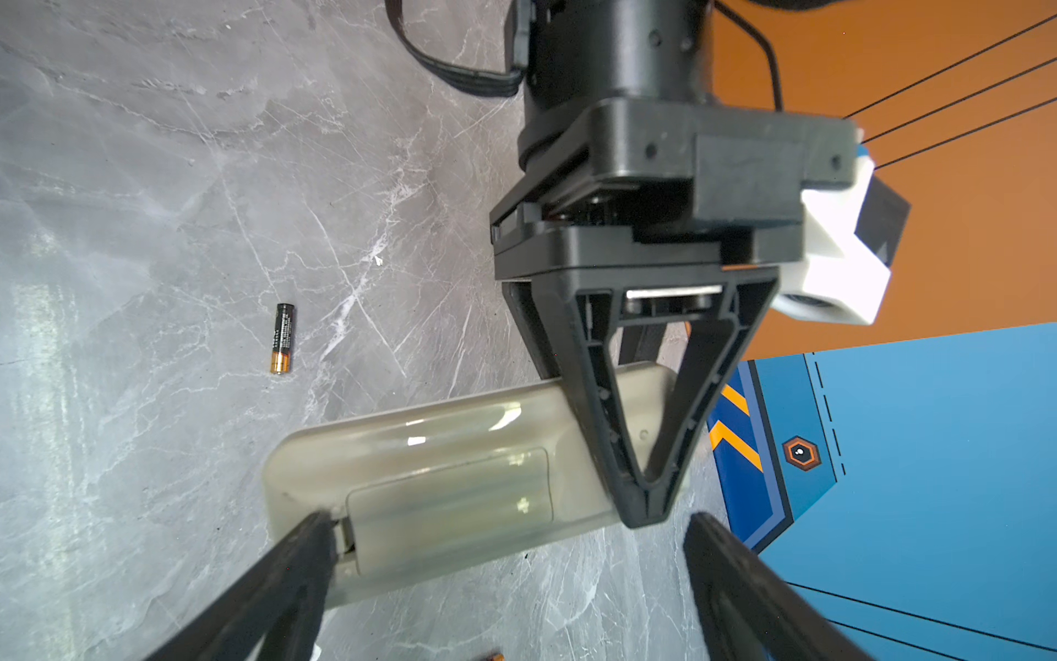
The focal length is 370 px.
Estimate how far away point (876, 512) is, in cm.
49.2
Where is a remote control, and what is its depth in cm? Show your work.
Position in the image: (446, 459)
Edges: (270, 532), (583, 441)
Span in pixels = √((583 − 270)² + (532 − 441)²) = 326 px
Real span ≈ 8.7 cm
Depth = focal length × real span ÷ span in pixels = 370 × 8.7 ÷ 326 = 9.9 cm
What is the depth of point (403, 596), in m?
0.267
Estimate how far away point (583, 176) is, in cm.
8.1
